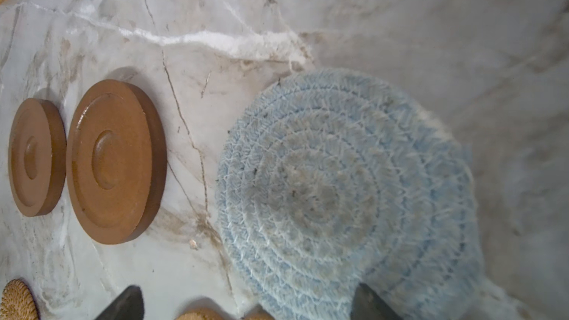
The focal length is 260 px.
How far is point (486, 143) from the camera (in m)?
0.08
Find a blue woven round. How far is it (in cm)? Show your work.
Pixel: (345, 198)
Edges: (220, 230), (472, 184)
Apparent span = sqrt((472 - 220)^2 + (230 - 184)^2) = 256 px
Real span ≈ 10.3 cm
Distance = focal length * real span / apparent span = 260 * 10.3 / 256 = 10.5 cm
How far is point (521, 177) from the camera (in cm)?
7.8
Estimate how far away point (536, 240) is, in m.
0.08
